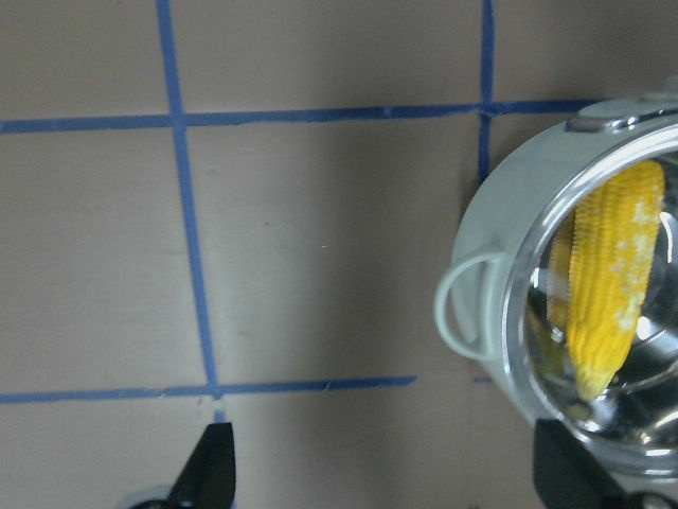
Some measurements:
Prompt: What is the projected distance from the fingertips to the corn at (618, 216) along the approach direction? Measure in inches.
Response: I'd say 7.4 in.

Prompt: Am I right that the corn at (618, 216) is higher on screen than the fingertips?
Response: Yes.

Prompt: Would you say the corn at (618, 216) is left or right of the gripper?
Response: It's right for the corn at (618, 216).

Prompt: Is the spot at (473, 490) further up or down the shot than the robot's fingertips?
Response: The spot at (473, 490) is further down in the shot.

